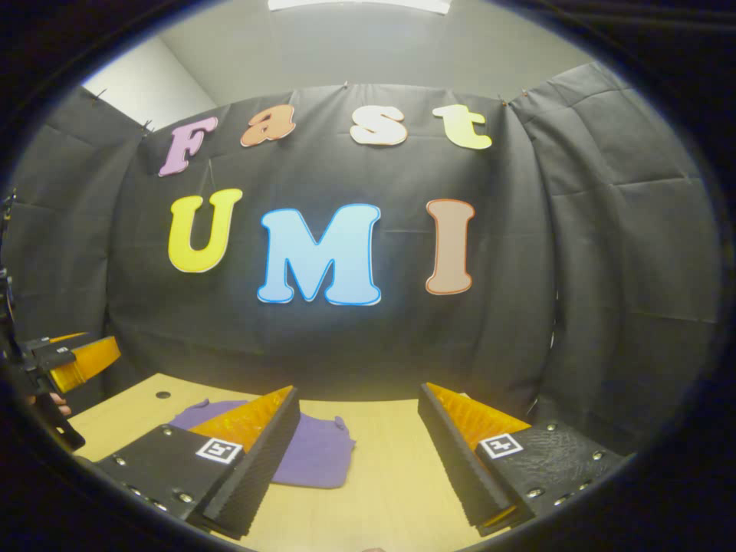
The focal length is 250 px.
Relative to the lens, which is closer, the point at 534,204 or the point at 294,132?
the point at 534,204

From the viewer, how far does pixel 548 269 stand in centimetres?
59.4

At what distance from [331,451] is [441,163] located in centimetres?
89.9

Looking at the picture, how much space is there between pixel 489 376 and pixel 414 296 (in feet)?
1.317

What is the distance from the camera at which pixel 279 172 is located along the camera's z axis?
0.671m

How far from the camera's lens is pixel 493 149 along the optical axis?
0.652 meters

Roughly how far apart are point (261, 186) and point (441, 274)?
2.024ft

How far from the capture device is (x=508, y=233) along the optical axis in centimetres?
64.8

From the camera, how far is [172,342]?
24.36 inches

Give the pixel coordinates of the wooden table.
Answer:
(386, 476)

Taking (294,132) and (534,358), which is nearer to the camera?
(534,358)

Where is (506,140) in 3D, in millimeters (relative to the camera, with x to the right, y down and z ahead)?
(488, -536, 630)

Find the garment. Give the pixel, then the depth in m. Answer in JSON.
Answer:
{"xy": [317, 456], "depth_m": 0.354}

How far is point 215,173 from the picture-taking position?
0.672m

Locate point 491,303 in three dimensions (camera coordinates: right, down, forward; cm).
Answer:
(37.8, 9.5, 68.2)

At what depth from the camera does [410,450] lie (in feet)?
1.316

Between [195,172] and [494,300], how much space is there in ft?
3.794

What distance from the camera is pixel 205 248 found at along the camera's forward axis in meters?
0.642
